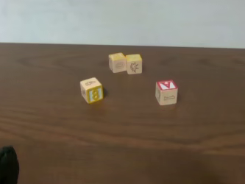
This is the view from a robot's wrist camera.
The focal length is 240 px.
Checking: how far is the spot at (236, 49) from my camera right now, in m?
The depth is 0.563 metres.
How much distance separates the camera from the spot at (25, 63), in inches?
21.7 inches from the camera.
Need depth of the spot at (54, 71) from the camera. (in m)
The spot at (54, 71) sits about 0.511 metres away.
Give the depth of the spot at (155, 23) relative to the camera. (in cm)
The camera is 56.2 centimetres from the spot at (155, 23).
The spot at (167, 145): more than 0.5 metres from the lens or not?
no
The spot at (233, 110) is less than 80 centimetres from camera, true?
yes
